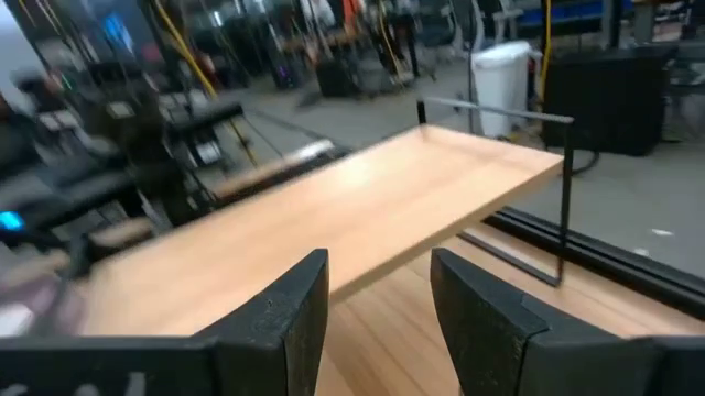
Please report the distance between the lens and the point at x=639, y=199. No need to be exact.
6 ft
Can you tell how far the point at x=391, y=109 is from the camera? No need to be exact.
13 ft
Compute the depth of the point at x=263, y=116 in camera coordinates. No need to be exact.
17 ft
